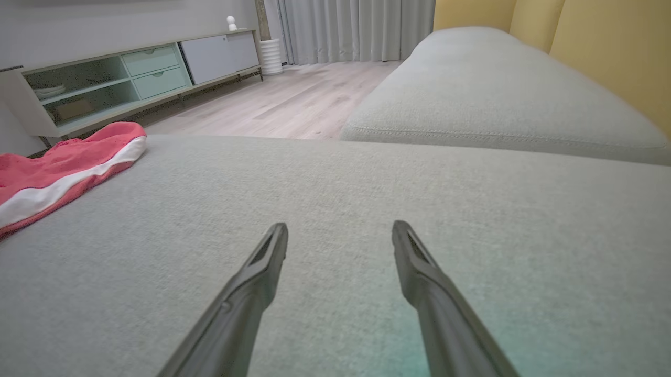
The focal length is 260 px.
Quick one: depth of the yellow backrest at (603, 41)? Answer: 0.649 metres
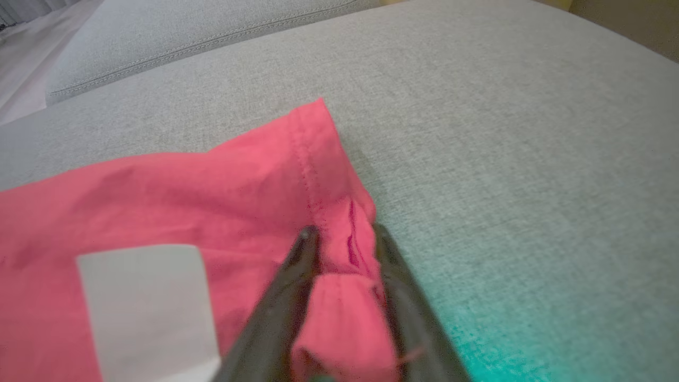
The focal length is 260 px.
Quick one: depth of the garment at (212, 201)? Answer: 0.104 metres
